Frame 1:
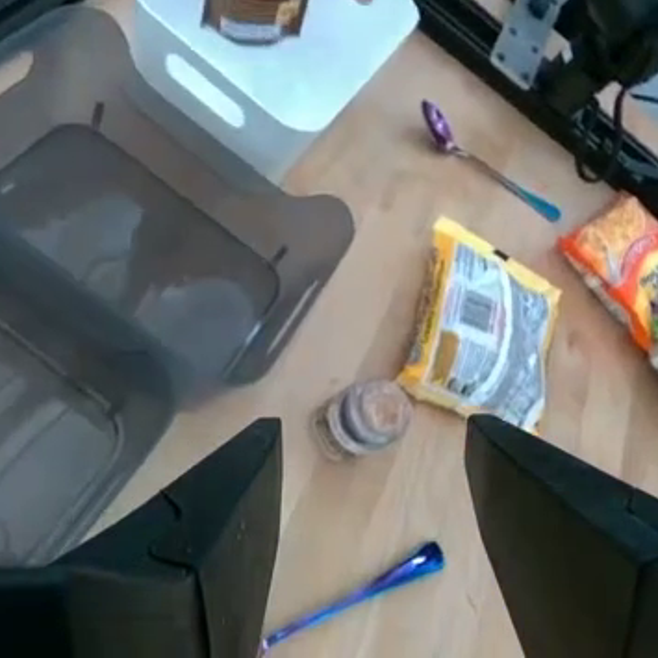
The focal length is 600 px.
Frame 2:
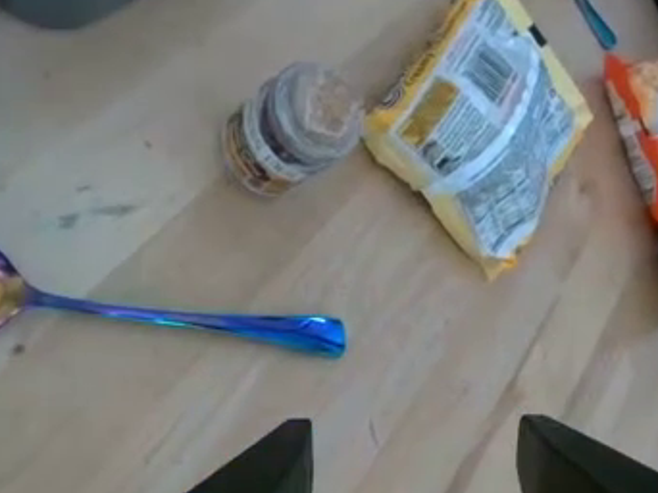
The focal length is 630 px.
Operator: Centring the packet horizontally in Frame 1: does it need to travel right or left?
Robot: Left.
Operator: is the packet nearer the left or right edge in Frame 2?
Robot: Right.
